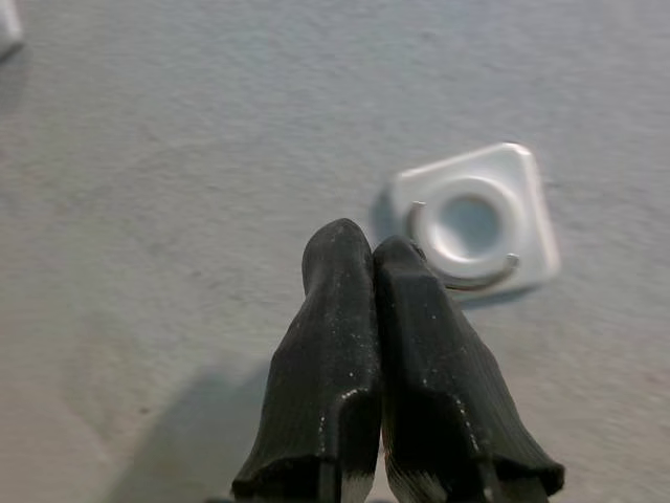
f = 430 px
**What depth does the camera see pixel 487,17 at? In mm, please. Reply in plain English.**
Relative to the camera, pixel 487,17 sits at a depth of 125 mm.

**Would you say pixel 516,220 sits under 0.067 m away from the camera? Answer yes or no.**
No

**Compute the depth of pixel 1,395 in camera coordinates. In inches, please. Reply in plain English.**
The camera sees pixel 1,395 at a depth of 7.7 in.

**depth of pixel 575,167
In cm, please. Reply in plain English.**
From where the picture was taken, pixel 575,167 is about 11.9 cm away.

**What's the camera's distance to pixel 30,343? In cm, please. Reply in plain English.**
The estimated depth of pixel 30,343 from the camera is 18.7 cm.

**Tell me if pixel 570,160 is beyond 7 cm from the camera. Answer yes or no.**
Yes

